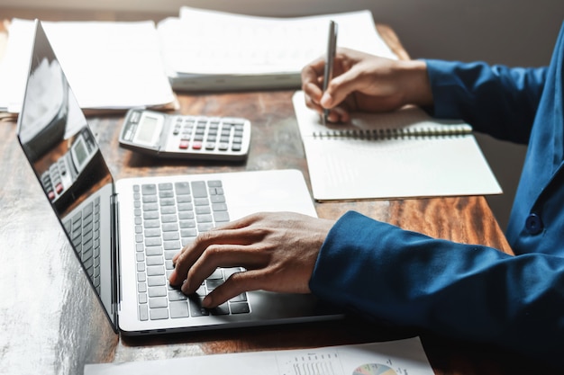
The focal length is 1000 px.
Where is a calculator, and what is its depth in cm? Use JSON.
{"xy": [186, 136], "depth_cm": 129.2}
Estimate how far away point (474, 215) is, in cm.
120.4
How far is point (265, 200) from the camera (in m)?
1.212
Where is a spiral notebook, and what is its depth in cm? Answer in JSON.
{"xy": [392, 156], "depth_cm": 130.1}
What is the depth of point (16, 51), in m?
1.453
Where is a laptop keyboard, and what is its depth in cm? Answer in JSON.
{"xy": [168, 237], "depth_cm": 114.1}
